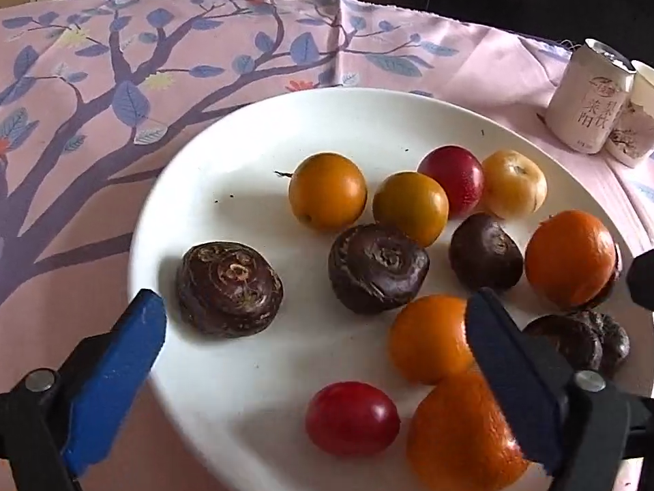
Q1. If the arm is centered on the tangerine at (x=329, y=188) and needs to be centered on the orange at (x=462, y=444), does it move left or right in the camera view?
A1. right

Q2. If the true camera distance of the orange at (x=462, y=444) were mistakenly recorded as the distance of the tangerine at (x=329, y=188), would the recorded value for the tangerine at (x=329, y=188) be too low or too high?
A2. too low

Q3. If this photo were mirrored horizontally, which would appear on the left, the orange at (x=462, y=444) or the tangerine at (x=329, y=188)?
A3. the orange

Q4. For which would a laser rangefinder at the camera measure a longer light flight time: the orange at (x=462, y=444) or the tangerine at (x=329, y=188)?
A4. the tangerine

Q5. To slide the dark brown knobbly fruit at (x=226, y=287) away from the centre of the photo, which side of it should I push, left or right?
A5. right

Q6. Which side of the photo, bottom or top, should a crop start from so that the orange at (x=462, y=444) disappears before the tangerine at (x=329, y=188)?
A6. bottom

